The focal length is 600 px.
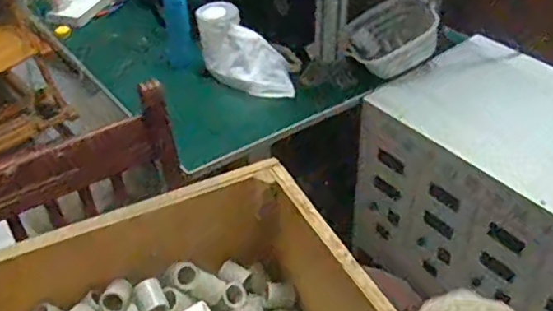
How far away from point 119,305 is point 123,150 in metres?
0.289

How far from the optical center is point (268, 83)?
1147mm

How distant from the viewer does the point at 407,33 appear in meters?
1.194

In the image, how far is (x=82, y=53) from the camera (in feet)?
4.648

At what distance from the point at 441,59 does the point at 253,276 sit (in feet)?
2.003

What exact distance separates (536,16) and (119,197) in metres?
0.792

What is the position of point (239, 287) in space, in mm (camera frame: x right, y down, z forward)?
(-48, 165, 754)

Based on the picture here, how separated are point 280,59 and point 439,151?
1.131ft

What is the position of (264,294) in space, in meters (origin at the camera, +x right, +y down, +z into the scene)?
(-0.016, 0.181, 0.789)

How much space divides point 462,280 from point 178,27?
718 mm

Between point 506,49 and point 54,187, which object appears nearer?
point 54,187

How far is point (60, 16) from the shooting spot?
1393 millimetres

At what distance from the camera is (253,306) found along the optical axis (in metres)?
0.757

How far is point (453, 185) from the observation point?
1045 millimetres

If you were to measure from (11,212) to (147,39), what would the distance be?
2.387 ft

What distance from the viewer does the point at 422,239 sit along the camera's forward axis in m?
1.145

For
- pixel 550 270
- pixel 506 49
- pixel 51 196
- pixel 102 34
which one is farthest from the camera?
pixel 102 34

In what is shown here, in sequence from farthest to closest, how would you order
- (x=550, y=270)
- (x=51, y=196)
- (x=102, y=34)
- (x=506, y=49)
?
(x=102, y=34) → (x=506, y=49) → (x=550, y=270) → (x=51, y=196)

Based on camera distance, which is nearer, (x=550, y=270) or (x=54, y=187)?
(x=54, y=187)

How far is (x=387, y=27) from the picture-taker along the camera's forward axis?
1.198 metres

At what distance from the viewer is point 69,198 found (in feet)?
2.811

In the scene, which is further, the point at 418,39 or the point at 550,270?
the point at 418,39

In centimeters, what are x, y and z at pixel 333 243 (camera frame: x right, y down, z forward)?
(6.0, 9.3, 64.0)
